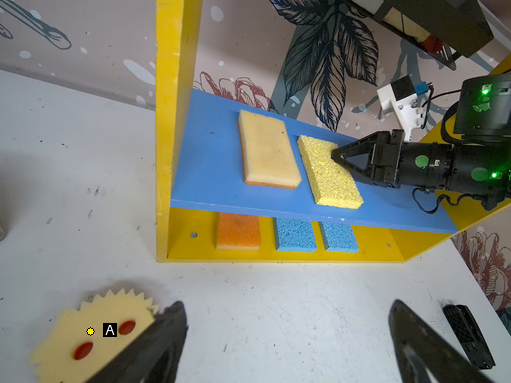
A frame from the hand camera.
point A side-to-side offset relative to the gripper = left: 0.191 metres
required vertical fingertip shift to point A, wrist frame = down: 0.126 metres
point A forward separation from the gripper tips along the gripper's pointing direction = 0.070 metres
